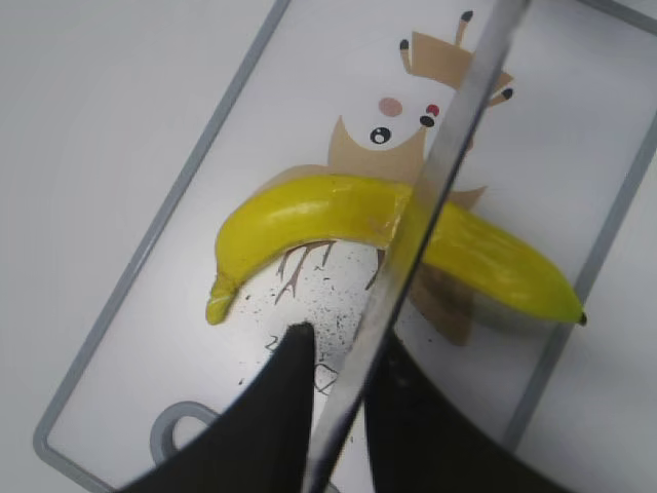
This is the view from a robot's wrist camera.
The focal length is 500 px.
Q1. Need depth of the banana at [309, 220] from the camera. Measure in cm. Answer in a sentence.
A1. I'd say 24.5 cm.

Q2. How far is pixel [592, 347] located from the banana at [309, 220]? Measure in cm. Tell me briefly.
A2. 16.3 cm

Q3. How distant is pixel [364, 157] from pixel [490, 129]? Measure in cm. Answer in a sentence.
A3. It comes to 7.0 cm.

Q4. What's the depth to pixel [632, 111]? Measure in cm. Tell me briefly.
A4. Somewhere near 27.3 cm.

Q5. Which of pixel [592, 347] and pixel [295, 341] is at the greater distance from the camera? Tell me briefly.
A5. Pixel [592, 347], by depth.

Q6. How far is pixel [295, 341] located from pixel [67, 214]? Measure in cm. Answer in a sentence.
A6. The distance is about 23.5 cm.

Q7. i need the depth for pixel [490, 129]
Measure in cm. Tell me briefly.
A7. 27.6 cm from the camera.

